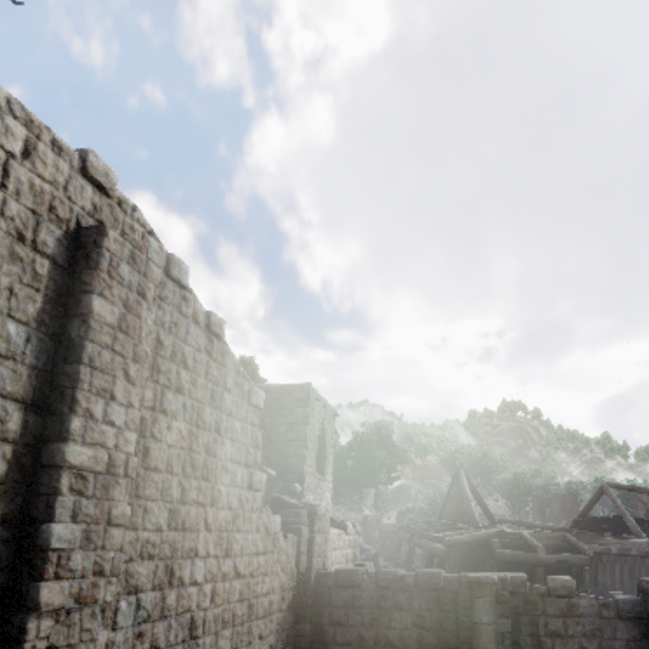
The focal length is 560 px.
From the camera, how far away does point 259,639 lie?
40.6 ft

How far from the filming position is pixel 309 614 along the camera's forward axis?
14386 mm

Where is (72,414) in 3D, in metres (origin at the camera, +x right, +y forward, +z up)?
(-3.09, 7.52, -1.21)

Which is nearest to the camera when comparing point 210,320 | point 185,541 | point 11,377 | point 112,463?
point 11,377

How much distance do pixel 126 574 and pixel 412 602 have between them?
8228 millimetres

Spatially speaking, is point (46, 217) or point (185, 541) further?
point (185, 541)

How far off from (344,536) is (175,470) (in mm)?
10301

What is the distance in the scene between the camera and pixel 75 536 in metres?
7.24

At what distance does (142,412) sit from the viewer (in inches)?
370

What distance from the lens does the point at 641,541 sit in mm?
25510

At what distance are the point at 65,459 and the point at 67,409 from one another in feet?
2.12

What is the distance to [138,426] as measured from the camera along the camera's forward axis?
8640mm

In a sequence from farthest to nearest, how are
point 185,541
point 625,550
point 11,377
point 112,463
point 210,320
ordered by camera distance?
point 625,550 > point 210,320 > point 185,541 > point 112,463 > point 11,377

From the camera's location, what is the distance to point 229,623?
1124 centimetres

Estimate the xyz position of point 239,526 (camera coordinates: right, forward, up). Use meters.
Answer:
(-1.77, 12.02, -4.42)

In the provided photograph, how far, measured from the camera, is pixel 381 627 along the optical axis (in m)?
13.9

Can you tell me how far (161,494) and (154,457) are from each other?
657mm

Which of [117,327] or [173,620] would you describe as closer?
[117,327]

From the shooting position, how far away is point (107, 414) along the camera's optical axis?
8.07 m

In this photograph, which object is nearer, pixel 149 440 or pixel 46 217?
pixel 46 217

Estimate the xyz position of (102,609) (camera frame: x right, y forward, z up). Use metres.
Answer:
(-2.93, 7.61, -3.88)

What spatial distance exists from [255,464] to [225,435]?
1547 millimetres

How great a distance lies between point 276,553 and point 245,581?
1629 mm
